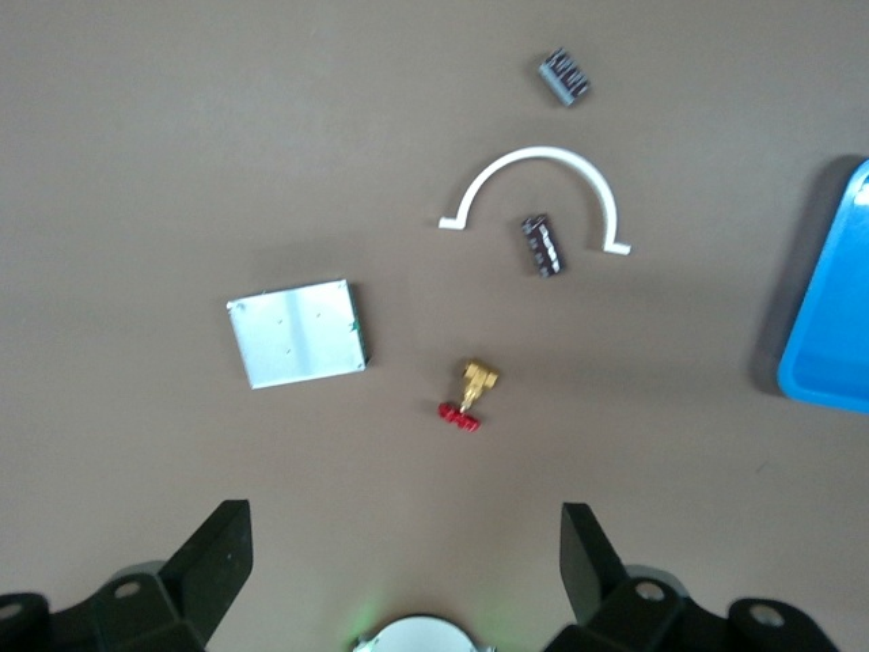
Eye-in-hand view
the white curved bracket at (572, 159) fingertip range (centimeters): 44.9
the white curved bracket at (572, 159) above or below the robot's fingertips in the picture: above
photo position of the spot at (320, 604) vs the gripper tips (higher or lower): lower
